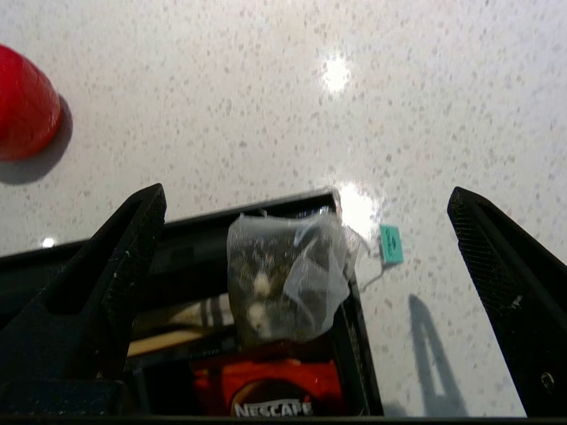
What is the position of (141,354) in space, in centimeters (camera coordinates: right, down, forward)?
(-5.8, 5.8, 15.3)

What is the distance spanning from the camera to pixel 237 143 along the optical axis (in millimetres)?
257

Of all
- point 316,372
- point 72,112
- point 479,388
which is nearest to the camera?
point 316,372

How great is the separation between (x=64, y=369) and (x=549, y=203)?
0.245 metres

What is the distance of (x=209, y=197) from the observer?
0.822 feet

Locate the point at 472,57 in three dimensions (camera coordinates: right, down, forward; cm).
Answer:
(12.0, -9.9, 24.7)

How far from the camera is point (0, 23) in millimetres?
319

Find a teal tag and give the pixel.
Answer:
[391,244]

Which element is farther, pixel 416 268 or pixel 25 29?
pixel 25 29

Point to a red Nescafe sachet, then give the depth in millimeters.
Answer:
(270, 395), 141 millimeters

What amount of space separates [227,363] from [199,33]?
24.0cm

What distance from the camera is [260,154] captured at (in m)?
0.253

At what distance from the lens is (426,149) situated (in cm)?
23.6

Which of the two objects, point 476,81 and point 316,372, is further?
point 476,81

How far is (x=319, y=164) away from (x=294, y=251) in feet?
0.420

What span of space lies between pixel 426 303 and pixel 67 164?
0.258 meters

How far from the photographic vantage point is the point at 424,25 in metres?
0.257

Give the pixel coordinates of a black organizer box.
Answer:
(352, 330)

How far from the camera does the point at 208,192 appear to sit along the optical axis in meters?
0.252

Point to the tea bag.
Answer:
(284,283)

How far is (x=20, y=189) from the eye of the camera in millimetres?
276
